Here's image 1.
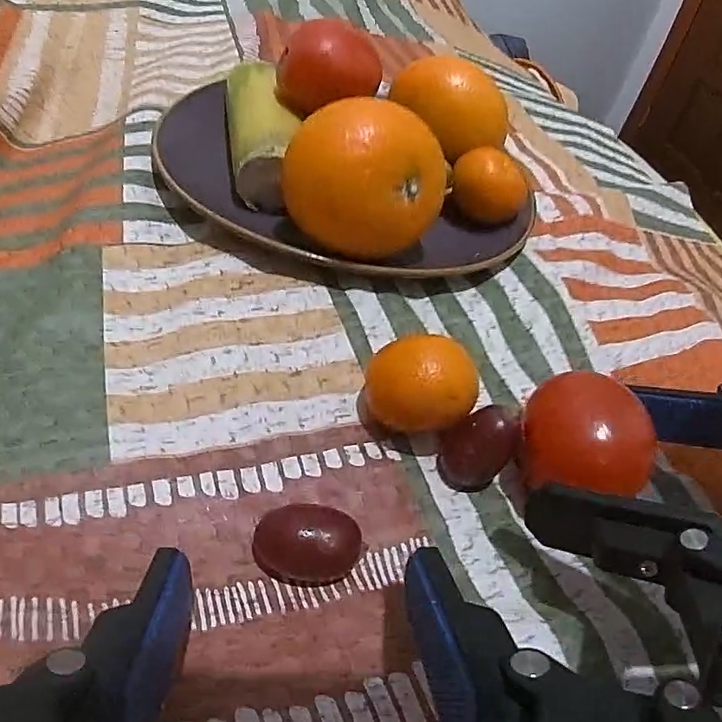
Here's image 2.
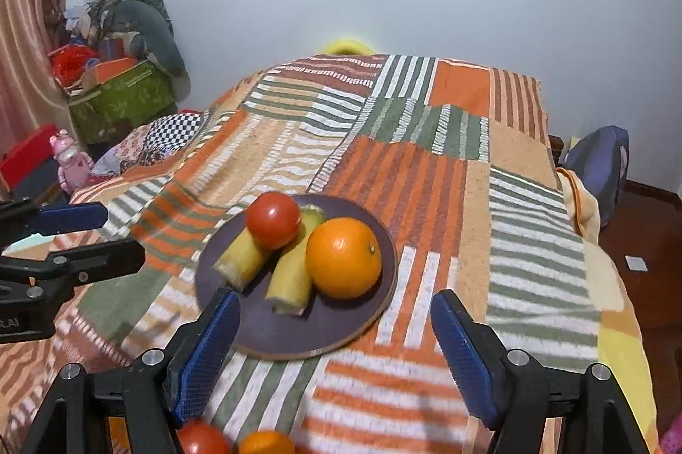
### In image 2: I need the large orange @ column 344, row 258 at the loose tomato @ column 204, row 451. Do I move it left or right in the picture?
left

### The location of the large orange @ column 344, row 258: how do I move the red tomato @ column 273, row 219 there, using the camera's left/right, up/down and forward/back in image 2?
right 5.9 centimeters / down 3.0 centimeters / back 2.1 centimeters

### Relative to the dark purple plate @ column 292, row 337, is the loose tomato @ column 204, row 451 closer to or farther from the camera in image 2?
closer

